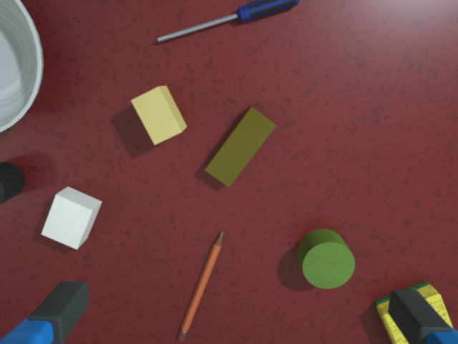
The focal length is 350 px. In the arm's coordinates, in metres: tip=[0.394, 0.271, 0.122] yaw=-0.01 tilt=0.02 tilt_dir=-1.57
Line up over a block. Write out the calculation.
Block: pixel (240, 146)
Spot straight below the gripper: (235, 148)
Error right in the image ≈ 0.005 m
Error up in the image ≈ 0.002 m
Image right, in the arm's axes = (cos(yaw), sin(yaw)) = (cos(-0.01), sin(-0.01)) = (1.000, -0.010)
Image up, in the arm's axes = (-sin(yaw), cos(yaw)) = (0.010, 1.000)
Move = error right × image right + error up × image up = 0.005 × (1.000, -0.010) + 0.002 × (0.010, 1.000) = (0.005, 0.002) m
Goal = tip + move = (0.394, 0.271) + (0.005, 0.002) = (0.399, 0.273) m
Length of the move = √(0.005² + 0.002²) = 0.005 m
Lined up before moving (within 0.02 m)? 0.005 < 0.02, so yes
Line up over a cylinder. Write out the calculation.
Cylinder: pixel (325, 259)
Spot straight below the gripper: (235, 148)
Error right in the image ≈ 0.084 m
Error up in the image ≈ -0.095 m
Image right, in the arm's axes = (cos(yaw), sin(yaw)) = (cos(-0.01), sin(-0.01)) = (1.000, -0.010)
Image up, in the arm's axes = (-sin(yaw), cos(yaw)) = (0.010, 1.000)
Move = error right × image right + error up × image up = 0.084 × (1.000, -0.010) + (-0.095) × (0.010, 1.000) = (0.083, -0.096) m
Goal = tip + move = (0.394, 0.271) + (0.083, -0.096) = (0.477, 0.175) m
Length of the move = √(0.083² + (-0.096)²) = 0.127 m
Lined up before moving (within 0.02 m)? 0.127 ≥ 0.02, so no
